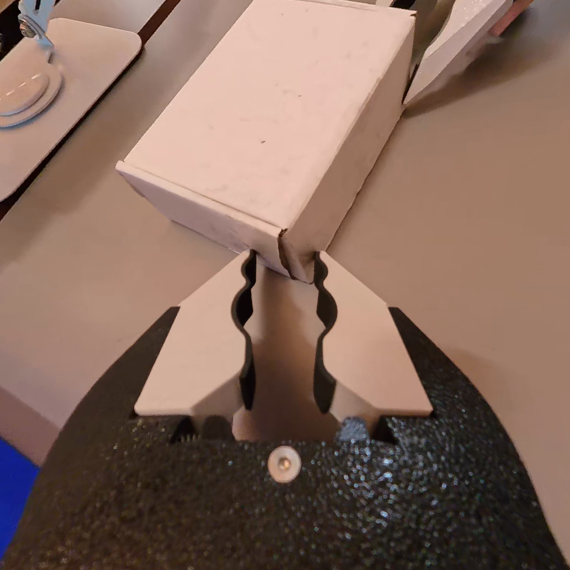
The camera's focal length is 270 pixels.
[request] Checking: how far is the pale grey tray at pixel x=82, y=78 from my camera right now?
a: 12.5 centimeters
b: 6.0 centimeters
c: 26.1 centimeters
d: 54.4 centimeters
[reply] c
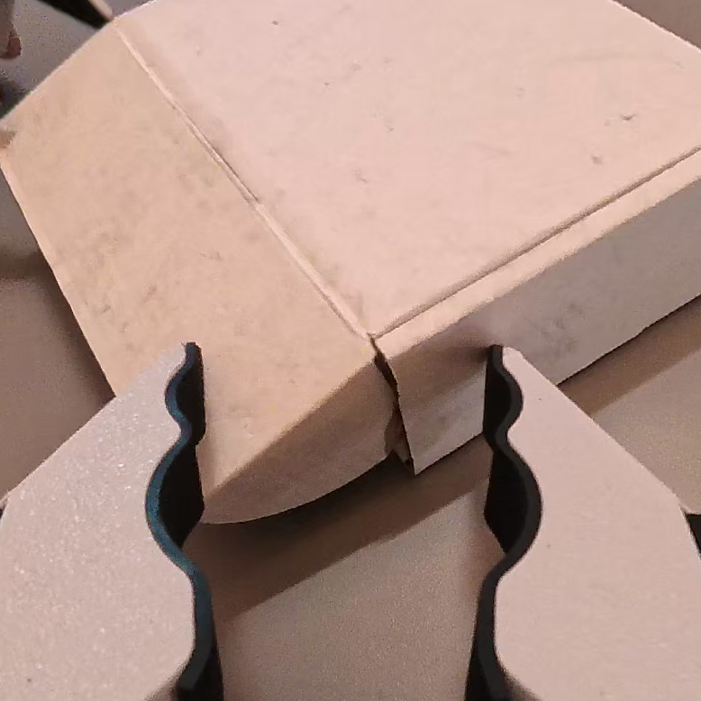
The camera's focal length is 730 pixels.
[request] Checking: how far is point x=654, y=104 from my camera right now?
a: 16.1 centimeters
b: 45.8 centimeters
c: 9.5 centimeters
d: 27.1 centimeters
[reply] a
